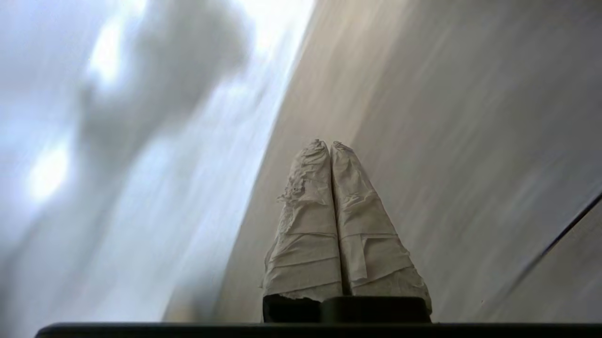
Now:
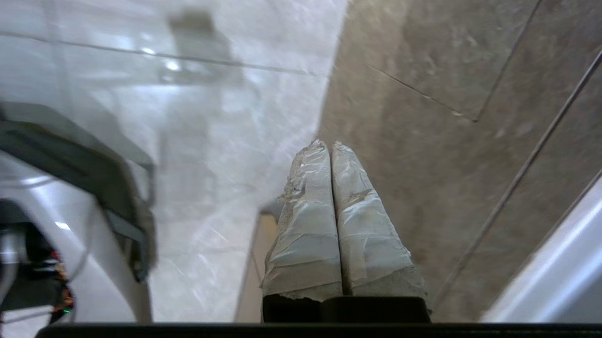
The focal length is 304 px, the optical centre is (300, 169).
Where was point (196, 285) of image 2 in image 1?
out of view
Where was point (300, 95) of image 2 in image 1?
[213, 190]
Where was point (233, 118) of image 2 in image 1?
[113, 220]
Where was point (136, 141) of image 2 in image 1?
out of view
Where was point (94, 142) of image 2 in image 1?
out of view
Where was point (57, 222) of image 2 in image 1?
out of view
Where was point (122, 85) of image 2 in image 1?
out of view
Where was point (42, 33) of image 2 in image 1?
out of view
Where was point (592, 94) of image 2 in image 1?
out of view
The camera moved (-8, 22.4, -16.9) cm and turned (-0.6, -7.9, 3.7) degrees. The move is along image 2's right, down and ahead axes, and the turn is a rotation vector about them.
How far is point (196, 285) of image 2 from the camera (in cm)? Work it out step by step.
Same point in image 1: out of view, so can't triangulate
Estimated depth ≈ 107.4 cm
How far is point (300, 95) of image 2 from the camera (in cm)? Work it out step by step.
Same point in image 1: (213, 190)
Lens distortion: small
Without the rotation = (213, 190) rotated by (0.6, 7.9, -3.7) degrees = (258, 190)
Parallax in y = 190 − 95 = 95 px
Pixels from centre = 190 − 169 = 21 px
Depth = (focal length × move down − pixels from centre × move ahead) / parallax = (304 × 22.4 − 21 × (-16.9)) / 95 = (6809.6 − (-354.9)) / 95 = 7164.5 / 95 = 75.4 cm
